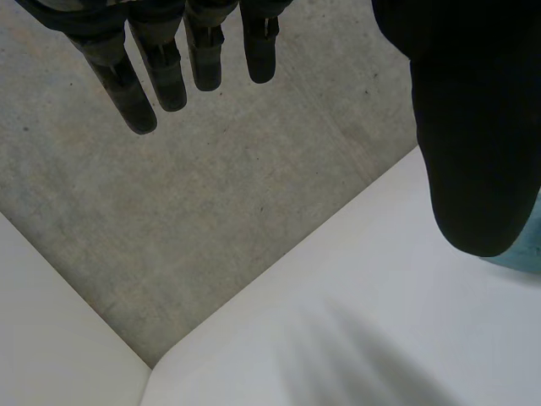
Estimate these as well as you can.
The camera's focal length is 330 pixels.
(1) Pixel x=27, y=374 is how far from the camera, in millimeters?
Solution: Somewhere near 400 mm.
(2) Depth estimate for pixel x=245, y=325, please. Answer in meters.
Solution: Looks like 0.514 m.
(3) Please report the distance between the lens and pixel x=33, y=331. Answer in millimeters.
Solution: The camera is 451 mm from pixel x=33, y=331.
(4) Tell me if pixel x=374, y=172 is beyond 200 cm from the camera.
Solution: Nope
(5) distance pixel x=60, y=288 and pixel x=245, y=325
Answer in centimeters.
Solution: Just about 32.9 cm.
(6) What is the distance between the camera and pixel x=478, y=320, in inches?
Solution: It's roughly 10.1 in from the lens.
